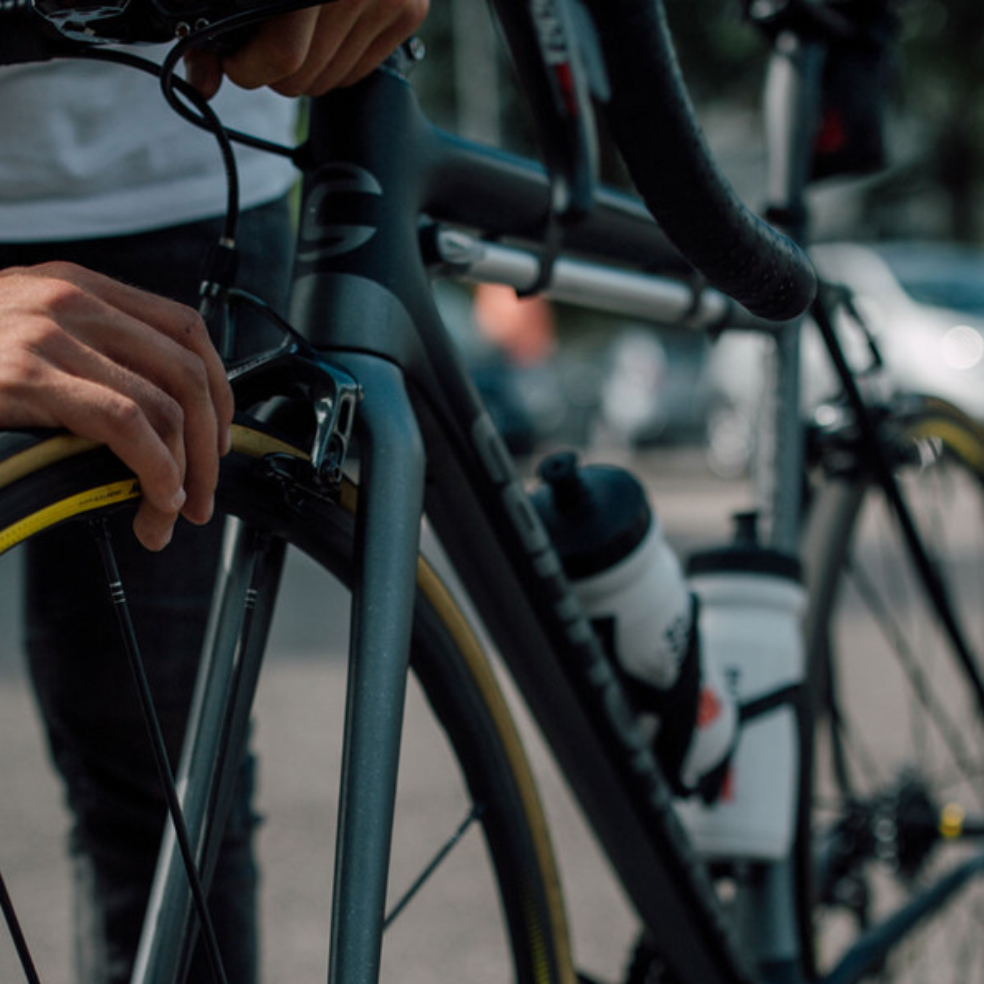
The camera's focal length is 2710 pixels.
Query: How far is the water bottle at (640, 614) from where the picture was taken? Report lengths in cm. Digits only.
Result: 161
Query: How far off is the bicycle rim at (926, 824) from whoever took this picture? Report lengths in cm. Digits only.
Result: 197
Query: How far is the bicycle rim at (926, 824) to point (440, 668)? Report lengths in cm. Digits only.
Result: 68
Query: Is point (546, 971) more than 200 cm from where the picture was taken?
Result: no
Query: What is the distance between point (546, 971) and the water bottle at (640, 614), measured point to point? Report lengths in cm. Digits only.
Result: 24
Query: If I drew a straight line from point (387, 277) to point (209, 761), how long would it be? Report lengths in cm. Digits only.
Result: 27
